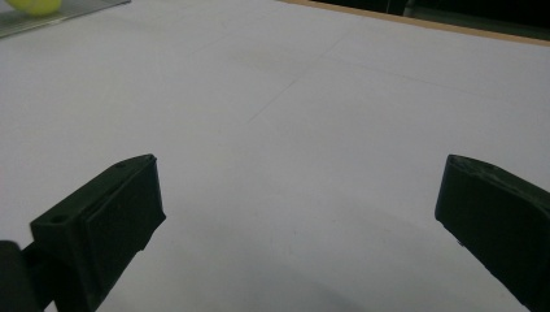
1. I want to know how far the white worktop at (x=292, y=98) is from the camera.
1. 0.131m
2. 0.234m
2.
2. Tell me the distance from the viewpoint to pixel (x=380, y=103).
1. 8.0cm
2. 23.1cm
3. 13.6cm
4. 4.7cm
2.
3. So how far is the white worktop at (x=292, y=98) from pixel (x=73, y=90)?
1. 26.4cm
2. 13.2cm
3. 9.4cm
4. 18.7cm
4.
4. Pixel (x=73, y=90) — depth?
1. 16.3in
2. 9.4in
2.
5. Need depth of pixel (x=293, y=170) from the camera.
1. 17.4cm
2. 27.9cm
1.
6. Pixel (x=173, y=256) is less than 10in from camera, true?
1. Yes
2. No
1.
